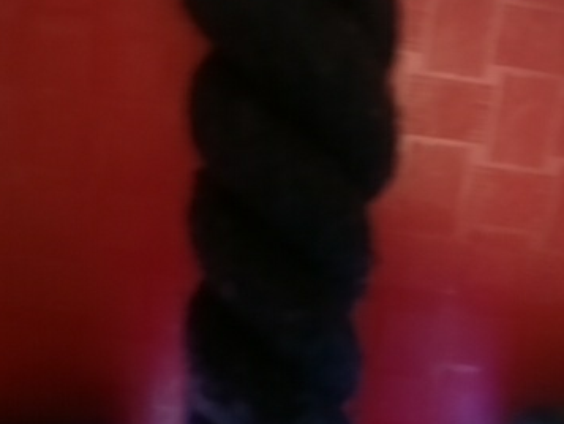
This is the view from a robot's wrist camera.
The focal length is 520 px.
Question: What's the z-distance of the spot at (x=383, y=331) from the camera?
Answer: About 6.4 centimetres

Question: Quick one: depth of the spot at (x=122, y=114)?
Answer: About 6.4 centimetres

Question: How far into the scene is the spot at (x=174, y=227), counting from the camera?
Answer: About 6.5 centimetres

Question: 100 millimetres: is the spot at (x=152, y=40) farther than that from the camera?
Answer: No

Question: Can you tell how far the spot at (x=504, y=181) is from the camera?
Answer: About 6.2 centimetres

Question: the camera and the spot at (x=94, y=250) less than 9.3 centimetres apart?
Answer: Yes

